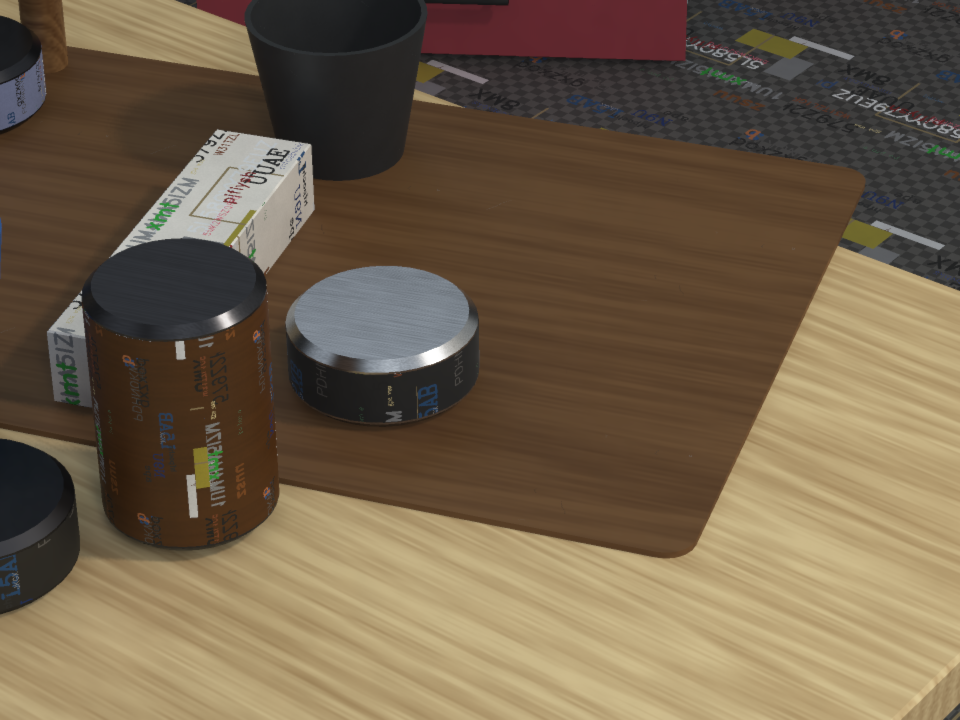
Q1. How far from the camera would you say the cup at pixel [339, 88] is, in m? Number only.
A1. 1.42

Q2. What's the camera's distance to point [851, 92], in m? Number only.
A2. 3.03

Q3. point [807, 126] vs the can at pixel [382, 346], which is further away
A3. point [807, 126]

